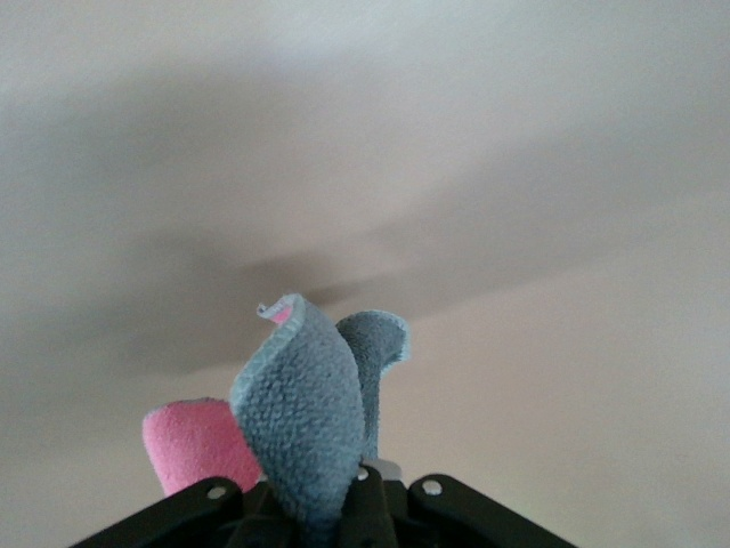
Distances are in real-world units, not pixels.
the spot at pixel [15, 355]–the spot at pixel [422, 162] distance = 0.313 meters.
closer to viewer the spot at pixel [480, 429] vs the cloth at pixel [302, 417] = The cloth at pixel [302, 417].
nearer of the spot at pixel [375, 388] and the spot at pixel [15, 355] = The spot at pixel [375, 388].
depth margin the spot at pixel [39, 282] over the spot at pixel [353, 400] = 0.166 meters.
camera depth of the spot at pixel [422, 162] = 0.283 meters.
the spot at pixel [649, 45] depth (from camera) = 0.266 meters.
